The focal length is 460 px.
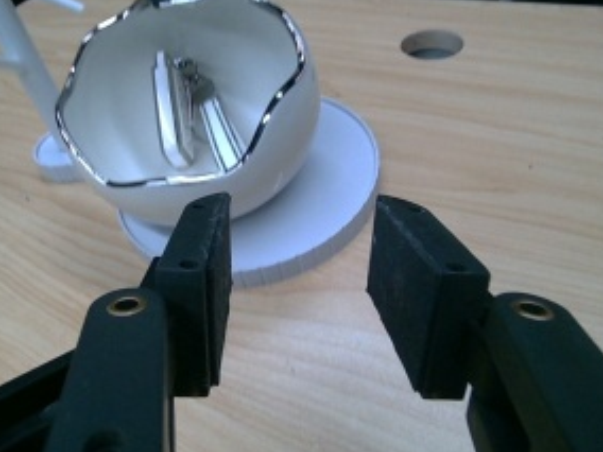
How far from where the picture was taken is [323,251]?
24.7 centimetres

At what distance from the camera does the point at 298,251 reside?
24.2cm

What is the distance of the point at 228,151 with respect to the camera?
0.842ft

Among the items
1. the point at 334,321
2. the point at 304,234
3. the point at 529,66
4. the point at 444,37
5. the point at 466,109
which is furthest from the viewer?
the point at 444,37

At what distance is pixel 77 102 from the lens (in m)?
0.241

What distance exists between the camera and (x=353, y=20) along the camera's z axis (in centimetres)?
43.0

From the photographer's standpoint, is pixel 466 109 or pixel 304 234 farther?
pixel 466 109

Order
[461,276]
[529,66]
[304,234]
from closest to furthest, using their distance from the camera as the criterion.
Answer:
[461,276]
[304,234]
[529,66]

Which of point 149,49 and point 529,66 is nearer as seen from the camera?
point 149,49

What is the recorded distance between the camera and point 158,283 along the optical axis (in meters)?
0.073

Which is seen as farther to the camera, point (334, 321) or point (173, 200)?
point (334, 321)

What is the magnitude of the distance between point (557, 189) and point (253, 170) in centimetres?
17.5

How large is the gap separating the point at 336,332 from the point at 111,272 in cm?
13.5

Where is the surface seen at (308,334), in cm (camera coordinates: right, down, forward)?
(0.3, 5.2, 22.5)

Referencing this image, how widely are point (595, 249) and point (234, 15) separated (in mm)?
223

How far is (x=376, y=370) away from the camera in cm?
21.1

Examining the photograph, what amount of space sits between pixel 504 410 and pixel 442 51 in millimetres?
385

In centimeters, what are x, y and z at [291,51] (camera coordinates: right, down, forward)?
(-0.5, -8.9, 23.4)

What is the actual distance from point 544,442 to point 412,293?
3.3cm

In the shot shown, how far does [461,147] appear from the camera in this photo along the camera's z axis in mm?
300

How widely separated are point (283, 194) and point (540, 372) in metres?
0.218

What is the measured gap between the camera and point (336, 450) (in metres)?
0.191

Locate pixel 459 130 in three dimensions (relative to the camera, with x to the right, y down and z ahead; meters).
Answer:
(0.103, -0.063, 0.311)
